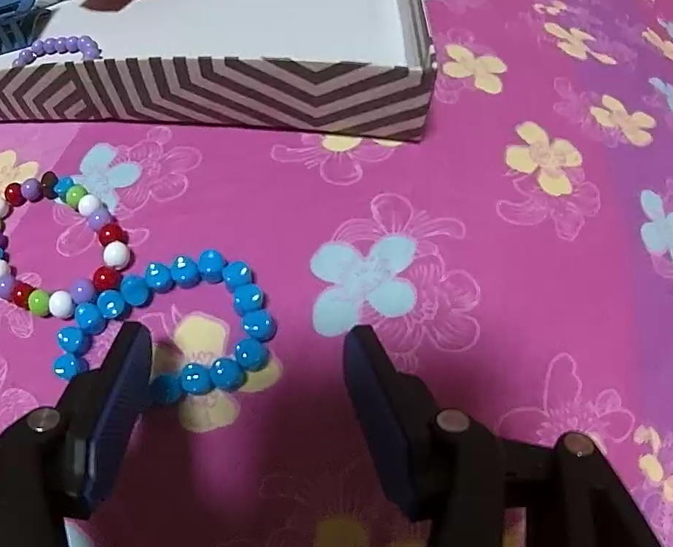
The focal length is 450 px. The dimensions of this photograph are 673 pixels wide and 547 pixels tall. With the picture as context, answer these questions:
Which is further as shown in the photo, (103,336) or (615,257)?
(615,257)

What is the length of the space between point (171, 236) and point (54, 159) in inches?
3.09

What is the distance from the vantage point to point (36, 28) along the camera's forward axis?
8.82 inches

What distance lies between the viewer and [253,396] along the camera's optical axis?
12.9 cm

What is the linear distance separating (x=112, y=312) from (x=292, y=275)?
6.1 centimetres

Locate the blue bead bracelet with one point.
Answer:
(183, 311)

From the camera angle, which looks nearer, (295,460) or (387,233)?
(295,460)

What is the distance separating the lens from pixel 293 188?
0.166 m

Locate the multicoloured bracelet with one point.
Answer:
(55, 242)

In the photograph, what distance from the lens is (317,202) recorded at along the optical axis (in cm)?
16.3

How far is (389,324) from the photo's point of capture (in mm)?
142

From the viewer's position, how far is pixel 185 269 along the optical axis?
140 mm

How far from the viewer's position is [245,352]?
12.9cm

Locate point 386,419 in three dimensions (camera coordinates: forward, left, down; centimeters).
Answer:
(9.1, -1.1, 3.1)

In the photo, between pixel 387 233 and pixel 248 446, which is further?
pixel 387 233

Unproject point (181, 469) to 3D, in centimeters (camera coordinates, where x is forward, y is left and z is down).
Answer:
(11.6, 4.2, 5.9)

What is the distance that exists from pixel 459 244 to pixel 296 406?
8.0cm

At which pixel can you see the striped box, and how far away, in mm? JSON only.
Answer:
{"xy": [189, 92], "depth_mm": 159}

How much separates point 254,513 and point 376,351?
0.058 m

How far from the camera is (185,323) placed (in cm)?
13.8
